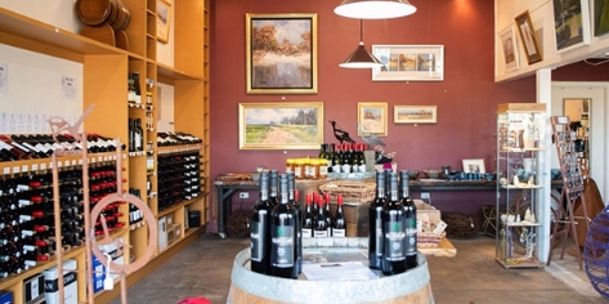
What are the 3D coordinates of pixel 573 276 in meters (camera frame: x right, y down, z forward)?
(2.86, 1.32, 5.30)

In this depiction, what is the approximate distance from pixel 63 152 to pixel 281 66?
6.26 meters

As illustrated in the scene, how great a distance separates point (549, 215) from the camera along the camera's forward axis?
580 cm

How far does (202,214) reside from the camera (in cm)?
768

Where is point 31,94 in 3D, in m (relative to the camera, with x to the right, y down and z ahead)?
(-2.21, -0.47, 4.33)

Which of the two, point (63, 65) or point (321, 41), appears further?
point (321, 41)

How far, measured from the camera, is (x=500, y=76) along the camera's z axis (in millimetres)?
7492

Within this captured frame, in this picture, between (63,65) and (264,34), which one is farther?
(264,34)

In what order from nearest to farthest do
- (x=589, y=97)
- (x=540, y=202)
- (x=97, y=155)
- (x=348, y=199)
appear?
1. (x=348, y=199)
2. (x=97, y=155)
3. (x=540, y=202)
4. (x=589, y=97)

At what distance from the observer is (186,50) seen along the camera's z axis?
24.7ft

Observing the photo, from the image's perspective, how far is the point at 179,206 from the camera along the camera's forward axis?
671 cm

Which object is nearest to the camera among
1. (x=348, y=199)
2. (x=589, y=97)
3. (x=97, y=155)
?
(x=348, y=199)

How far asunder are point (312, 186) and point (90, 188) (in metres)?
1.92

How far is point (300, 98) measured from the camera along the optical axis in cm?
786

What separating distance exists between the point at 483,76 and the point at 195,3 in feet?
14.7

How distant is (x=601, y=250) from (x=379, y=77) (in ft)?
12.7

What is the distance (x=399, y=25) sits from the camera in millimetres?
7737

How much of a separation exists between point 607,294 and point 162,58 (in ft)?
19.1

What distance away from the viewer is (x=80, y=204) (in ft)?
14.2

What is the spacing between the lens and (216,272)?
5727 millimetres

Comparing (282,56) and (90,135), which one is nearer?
(90,135)

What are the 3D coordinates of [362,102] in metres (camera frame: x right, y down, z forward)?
(0.89, -0.76, 7.82)

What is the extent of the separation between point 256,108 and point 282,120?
43 cm
